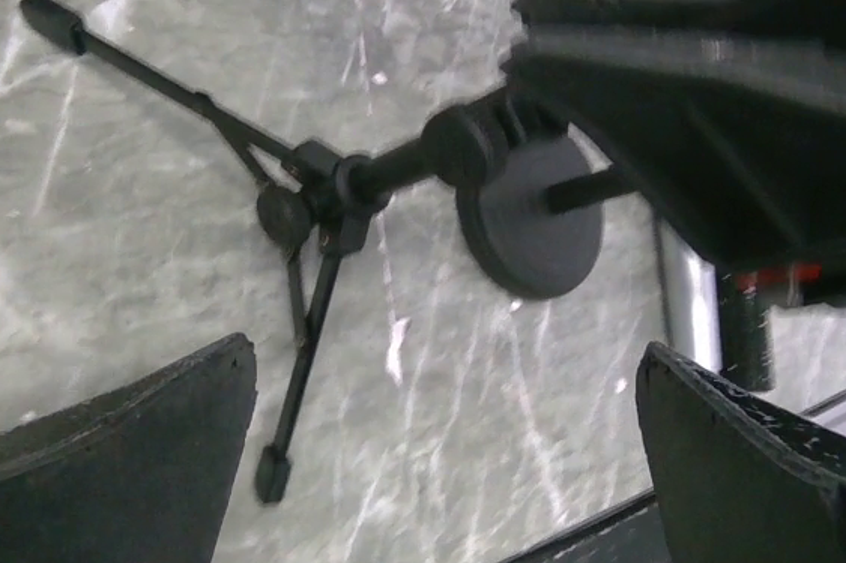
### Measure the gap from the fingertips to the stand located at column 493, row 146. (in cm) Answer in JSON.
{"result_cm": 4.8}

